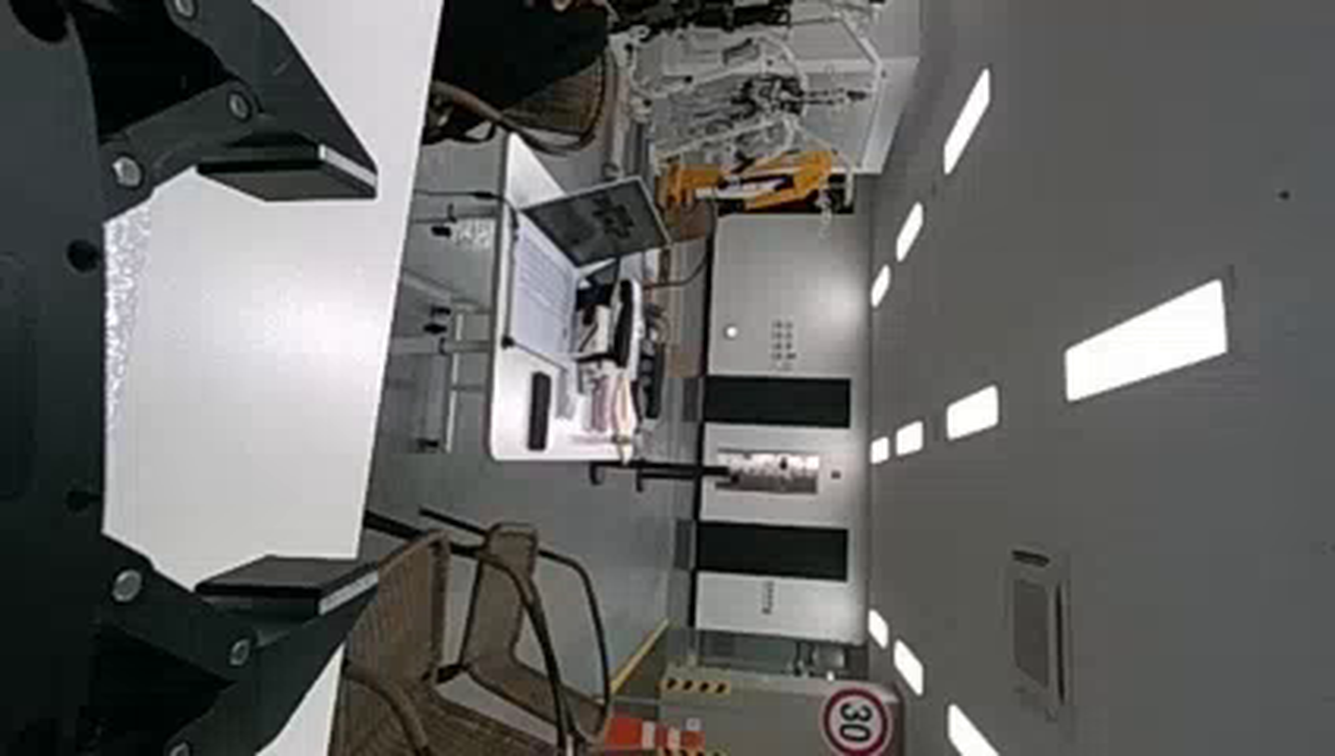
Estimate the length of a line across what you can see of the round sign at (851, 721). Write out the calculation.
Physical span ≈ 41.7 cm
Opposite edges: (823, 721), (889, 721)
Span in pixels = 889 - 823 = 66 px
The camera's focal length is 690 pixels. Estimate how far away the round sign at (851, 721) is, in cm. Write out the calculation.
Depth = focal length × physical span / span in pixels = 690 × 41.7 / 66 = 436.0 cm
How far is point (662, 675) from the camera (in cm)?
782.5
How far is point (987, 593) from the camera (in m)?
4.63
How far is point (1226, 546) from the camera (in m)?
2.28
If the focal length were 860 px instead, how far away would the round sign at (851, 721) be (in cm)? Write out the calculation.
Depth = focal length × physical span / span in pixels = 860 × 41.7 / 66 = 543.4 cm
